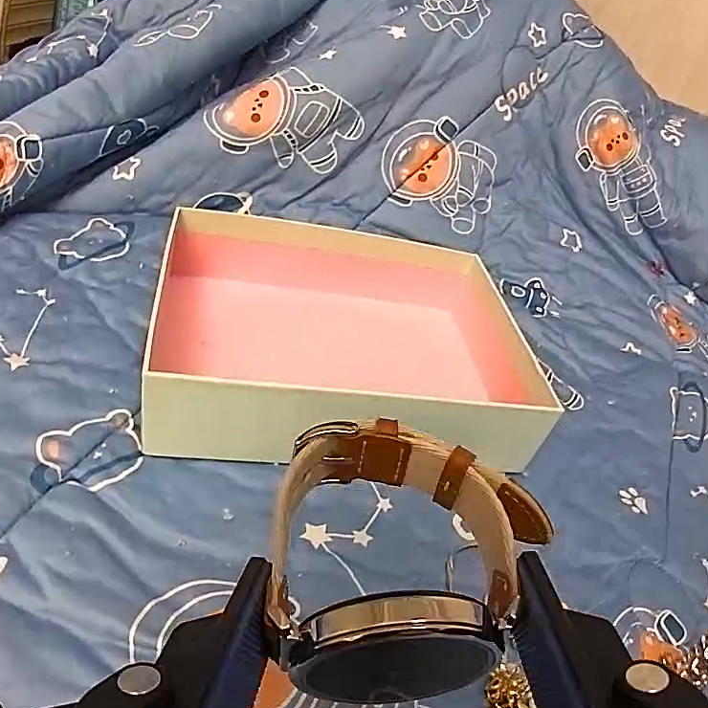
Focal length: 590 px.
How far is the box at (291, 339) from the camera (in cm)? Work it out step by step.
Real size ≈ 21.5 cm
Opposite edges: (149, 330), (533, 356)
Size in the image = sqrt((533 - 149)^2 + (356 - 330)^2) = 385 px
Depth = focal length * real size / size in the image = 590 * 21.5 / 385 = 32.9 cm
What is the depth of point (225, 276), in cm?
35.3
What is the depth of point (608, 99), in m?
0.47
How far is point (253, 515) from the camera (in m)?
0.24
